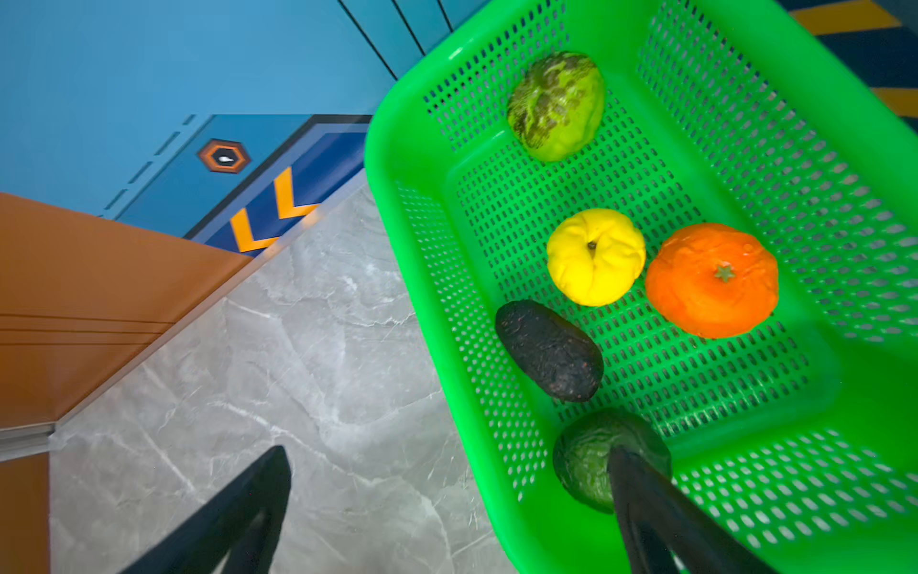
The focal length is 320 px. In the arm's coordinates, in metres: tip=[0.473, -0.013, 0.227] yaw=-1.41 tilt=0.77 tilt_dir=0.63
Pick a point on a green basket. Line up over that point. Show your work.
Green basket: pixel (412, 238)
Where the gripper would land: (541, 384)
Offset right in the image ≈ -0.079 m
Offset up in the image ≈ 0.109 m
Image right, in the arm's axes = (cos(yaw), sin(yaw)) = (cos(-1.41), sin(-1.41)) = (0.160, -0.987)
Image up, in the arm's axes = (-sin(yaw), cos(yaw)) = (0.987, 0.160)
Move = offset right * image right + offset up * image up = -0.079 * (0.160, -0.987) + 0.109 * (0.987, 0.160) = (0.095, 0.095) m
Target = tip + move = (0.473, -0.013) + (0.095, 0.095) = (0.568, 0.082) m
Length of the move = sqrt(0.095^2 + 0.095^2) = 0.134 m
Lined up already (within 0.02 m)? 0.134 >= 0.02, so no
